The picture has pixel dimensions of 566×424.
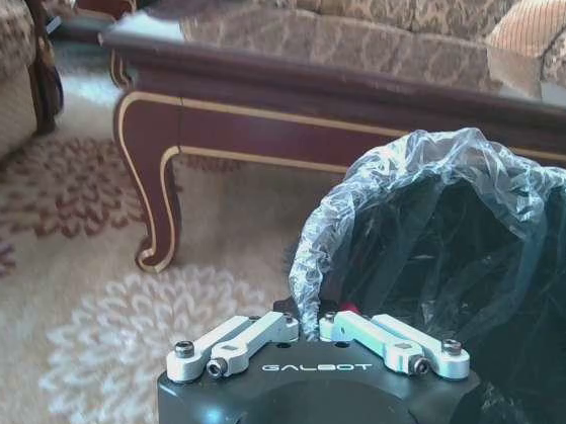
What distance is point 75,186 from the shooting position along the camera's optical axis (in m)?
1.16

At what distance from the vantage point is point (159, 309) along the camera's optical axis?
0.83m

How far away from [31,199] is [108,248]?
30.4 cm

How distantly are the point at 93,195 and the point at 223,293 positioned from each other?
0.53 m

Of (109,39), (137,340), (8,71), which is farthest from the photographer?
(8,71)

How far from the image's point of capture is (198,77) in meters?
0.69

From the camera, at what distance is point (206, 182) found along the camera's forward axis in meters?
1.32

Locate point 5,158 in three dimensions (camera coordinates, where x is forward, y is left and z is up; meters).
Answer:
(1.219, 0.855, 0.165)

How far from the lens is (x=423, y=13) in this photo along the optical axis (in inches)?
90.16

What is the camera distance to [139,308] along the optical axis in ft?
2.72

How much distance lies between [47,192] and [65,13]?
2.360 ft

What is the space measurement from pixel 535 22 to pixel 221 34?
2039mm

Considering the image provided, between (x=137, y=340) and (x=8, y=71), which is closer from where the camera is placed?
(x=137, y=340)

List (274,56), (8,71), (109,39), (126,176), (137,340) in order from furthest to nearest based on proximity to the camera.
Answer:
(126,176), (8,71), (137,340), (274,56), (109,39)

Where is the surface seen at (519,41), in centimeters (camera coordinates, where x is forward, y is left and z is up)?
(211.1, -126.0, 90.6)

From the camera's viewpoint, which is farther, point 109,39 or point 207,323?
point 207,323

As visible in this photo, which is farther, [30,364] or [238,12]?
[238,12]

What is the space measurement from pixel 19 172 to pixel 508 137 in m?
1.29

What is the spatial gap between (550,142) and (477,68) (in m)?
0.28

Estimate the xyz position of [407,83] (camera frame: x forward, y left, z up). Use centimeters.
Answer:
(69.9, -21.8, 22.5)

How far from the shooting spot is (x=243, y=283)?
945 mm

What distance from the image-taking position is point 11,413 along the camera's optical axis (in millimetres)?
609

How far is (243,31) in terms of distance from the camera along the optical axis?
0.85 m
